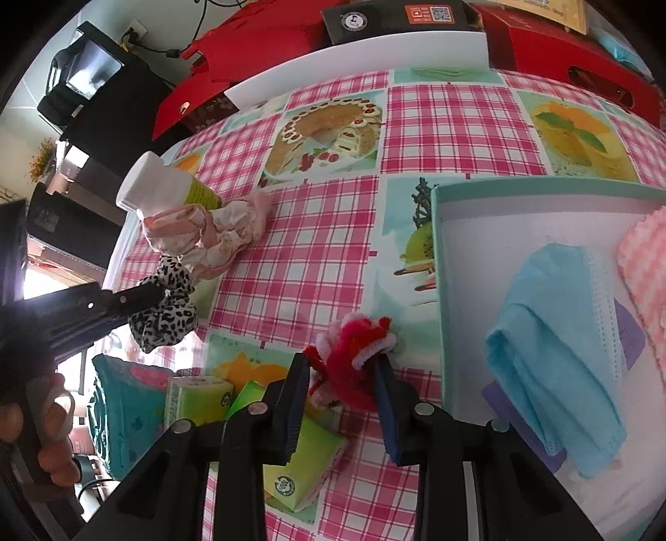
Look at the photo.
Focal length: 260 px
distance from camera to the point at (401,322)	0.133 m
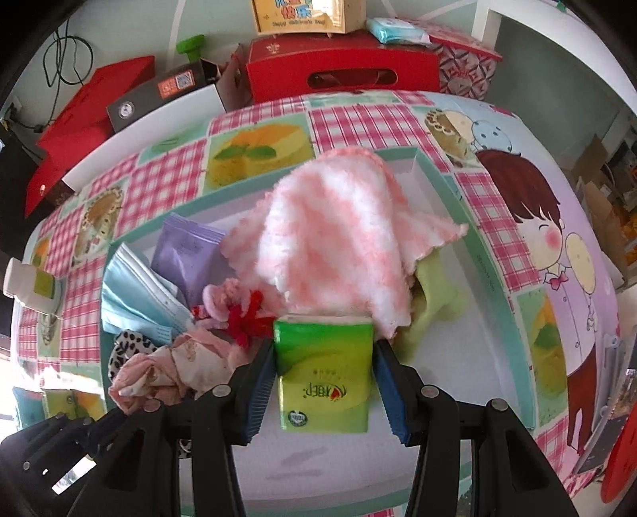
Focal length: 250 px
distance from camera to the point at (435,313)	0.106 m
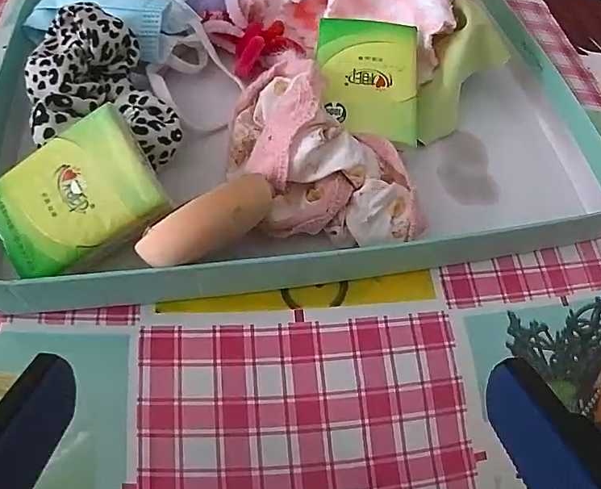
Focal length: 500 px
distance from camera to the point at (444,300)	0.202 m
